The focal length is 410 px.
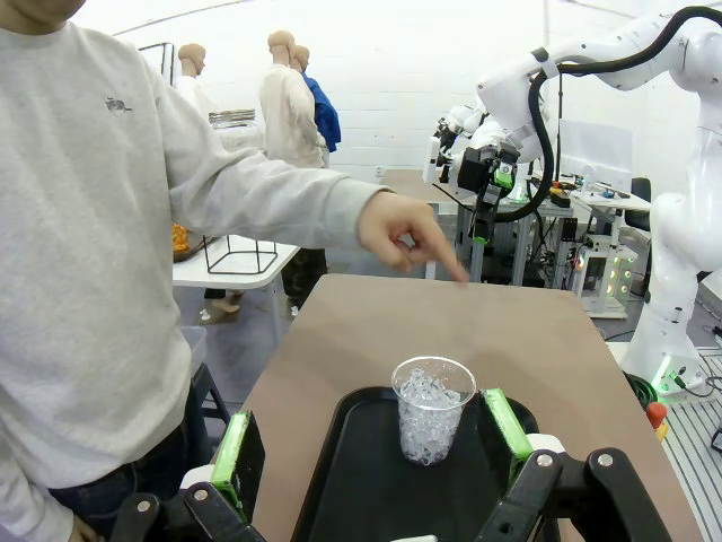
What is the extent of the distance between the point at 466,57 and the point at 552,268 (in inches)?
91.05

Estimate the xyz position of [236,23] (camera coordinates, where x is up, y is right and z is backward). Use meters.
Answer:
(2.680, -1.333, -3.274)

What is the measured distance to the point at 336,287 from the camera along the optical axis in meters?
0.88

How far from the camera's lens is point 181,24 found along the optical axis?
3.22m

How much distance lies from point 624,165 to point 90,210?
2.38m

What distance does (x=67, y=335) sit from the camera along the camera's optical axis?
0.31 m

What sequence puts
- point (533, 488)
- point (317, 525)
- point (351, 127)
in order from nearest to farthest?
point (533, 488)
point (317, 525)
point (351, 127)

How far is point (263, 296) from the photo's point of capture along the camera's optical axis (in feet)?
8.82

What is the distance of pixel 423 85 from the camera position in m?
3.63

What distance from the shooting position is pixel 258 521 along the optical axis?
37.1cm

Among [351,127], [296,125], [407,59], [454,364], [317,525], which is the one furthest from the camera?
[351,127]

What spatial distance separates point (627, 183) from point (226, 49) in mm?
3724

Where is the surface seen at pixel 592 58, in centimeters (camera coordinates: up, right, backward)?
(40.0, 37.9, -54.0)

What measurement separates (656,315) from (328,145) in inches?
88.60

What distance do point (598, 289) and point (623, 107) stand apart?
2.38 metres

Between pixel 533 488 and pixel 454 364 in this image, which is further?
pixel 454 364

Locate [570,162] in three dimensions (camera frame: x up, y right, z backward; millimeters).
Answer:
(842, 1284, -2312)

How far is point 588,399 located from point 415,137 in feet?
12.31

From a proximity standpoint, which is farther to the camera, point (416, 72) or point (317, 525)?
point (416, 72)

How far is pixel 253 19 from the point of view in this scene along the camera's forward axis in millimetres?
3274

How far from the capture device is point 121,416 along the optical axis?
1.284ft

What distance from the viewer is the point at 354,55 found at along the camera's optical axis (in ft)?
11.58

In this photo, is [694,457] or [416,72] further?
[416,72]
